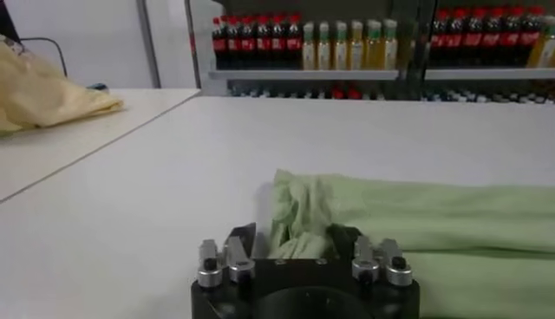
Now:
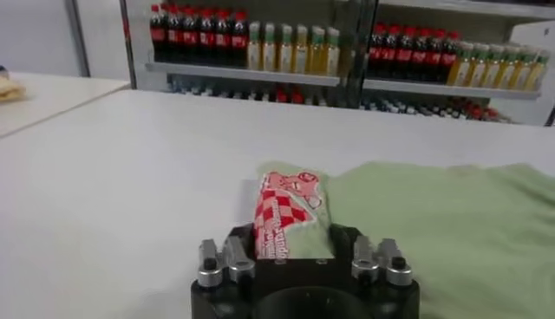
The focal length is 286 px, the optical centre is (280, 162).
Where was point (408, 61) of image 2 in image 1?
[477, 45]
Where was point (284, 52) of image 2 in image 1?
[338, 50]
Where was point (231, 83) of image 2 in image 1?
[288, 84]
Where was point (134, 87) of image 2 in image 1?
[202, 94]
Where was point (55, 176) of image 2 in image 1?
[156, 172]
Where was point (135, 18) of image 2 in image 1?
[199, 32]
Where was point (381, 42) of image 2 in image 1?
[444, 29]
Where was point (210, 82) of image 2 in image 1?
[267, 85]
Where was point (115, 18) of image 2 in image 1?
[181, 33]
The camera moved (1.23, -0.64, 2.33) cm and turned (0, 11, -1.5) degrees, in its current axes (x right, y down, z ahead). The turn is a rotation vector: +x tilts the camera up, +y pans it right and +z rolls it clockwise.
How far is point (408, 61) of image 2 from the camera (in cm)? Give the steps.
Match in image 1: (477, 45)
Lens distortion: small
Without the rotation = (477, 45) rotated by (0, -11, 1.5) degrees = (407, 61)
Disparity in x = 407 - 408 = -1 px, too small to triangulate
Depth by eye ≈ 124.3 cm
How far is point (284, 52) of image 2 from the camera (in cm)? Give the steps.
Match in image 1: (338, 50)
Lens distortion: small
Without the rotation = (338, 50) rotated by (0, -11, 1.5) degrees = (285, 53)
Disparity in x = 285 - 284 = 1 px, too small to triangulate
Depth by eye ≈ 122.4 cm
